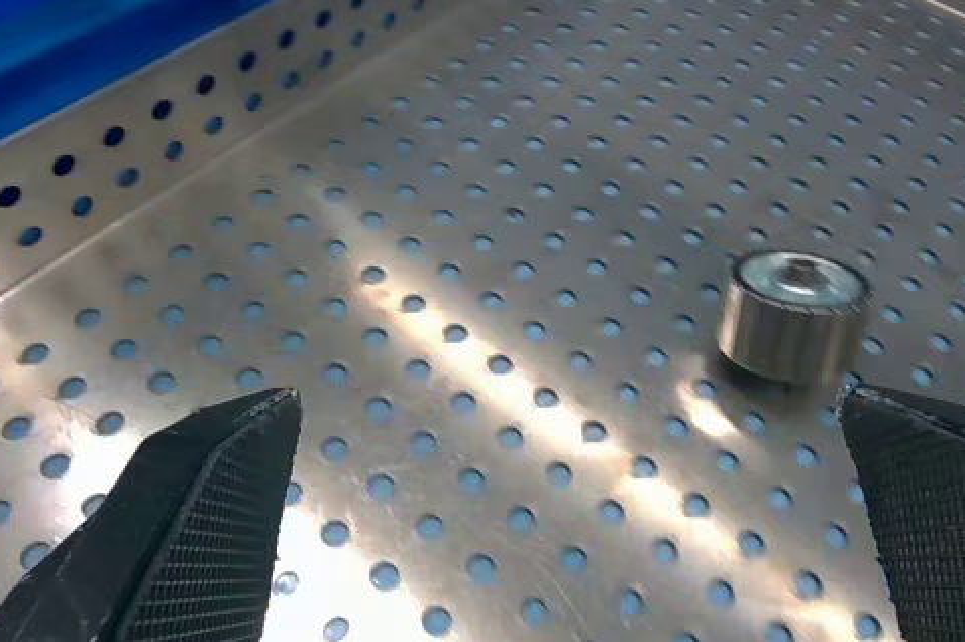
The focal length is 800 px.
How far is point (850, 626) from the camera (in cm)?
19.1
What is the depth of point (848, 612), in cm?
19.3
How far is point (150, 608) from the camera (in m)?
0.06
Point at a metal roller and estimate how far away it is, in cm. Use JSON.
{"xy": [794, 303], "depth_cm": 20.9}
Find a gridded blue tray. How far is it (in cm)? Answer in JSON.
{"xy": [31, 51], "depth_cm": 19.9}
